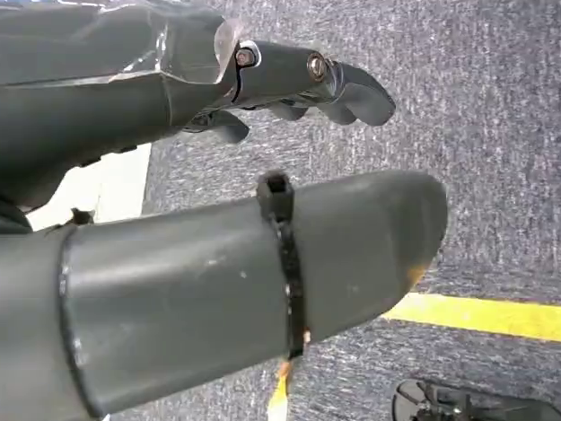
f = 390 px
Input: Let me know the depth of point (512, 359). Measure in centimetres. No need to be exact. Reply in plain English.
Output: Point (512, 359) has a depth from the camera of 48 centimetres.
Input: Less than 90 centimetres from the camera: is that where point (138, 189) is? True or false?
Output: False.
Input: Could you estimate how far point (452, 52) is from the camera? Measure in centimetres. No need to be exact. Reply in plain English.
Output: The distance from the camera to point (452, 52) is 60 centimetres.
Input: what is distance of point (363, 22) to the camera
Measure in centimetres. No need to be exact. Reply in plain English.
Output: The range from the camera to point (363, 22) is 71 centimetres.
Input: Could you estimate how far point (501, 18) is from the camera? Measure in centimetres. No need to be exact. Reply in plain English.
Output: From the viewpoint of this photo, point (501, 18) is 56 centimetres away.
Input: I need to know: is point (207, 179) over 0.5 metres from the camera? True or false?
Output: True.
